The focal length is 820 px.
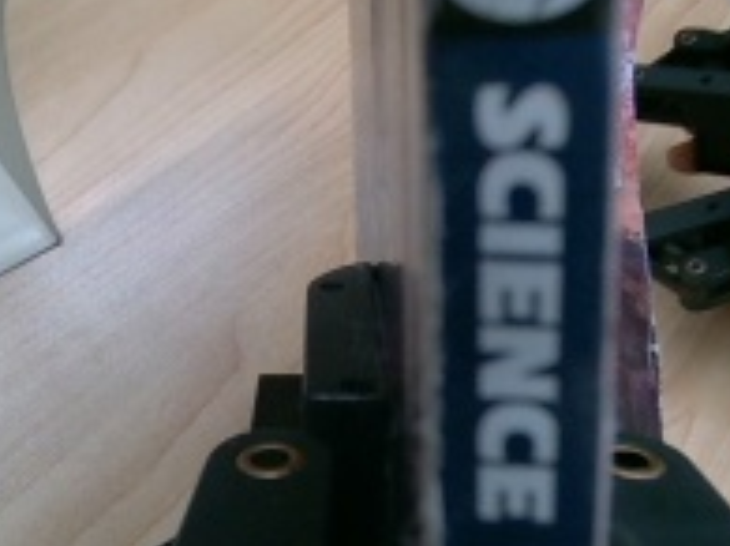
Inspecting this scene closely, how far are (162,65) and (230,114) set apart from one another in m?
0.030

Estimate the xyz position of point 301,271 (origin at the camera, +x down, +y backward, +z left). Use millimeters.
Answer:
(-1, -269, 21)

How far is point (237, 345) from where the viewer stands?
249 millimetres

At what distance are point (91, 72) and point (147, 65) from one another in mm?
20

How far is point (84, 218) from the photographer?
252 mm

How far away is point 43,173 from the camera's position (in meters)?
0.255

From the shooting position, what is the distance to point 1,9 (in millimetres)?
192

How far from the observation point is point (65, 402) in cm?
22.4

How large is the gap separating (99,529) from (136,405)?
0.036 meters

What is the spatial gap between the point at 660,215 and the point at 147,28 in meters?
0.191

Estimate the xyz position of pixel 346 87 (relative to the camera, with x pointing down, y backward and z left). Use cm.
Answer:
(-7.1, -31.4, 0.8)

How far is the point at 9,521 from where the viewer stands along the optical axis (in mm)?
205

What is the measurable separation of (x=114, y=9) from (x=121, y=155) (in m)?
0.065

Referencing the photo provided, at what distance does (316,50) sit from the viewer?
1.043ft

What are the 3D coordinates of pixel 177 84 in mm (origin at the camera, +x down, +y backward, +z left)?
(-68, -289, 67)

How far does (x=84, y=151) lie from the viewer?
10.39 inches

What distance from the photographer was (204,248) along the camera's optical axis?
0.262 meters
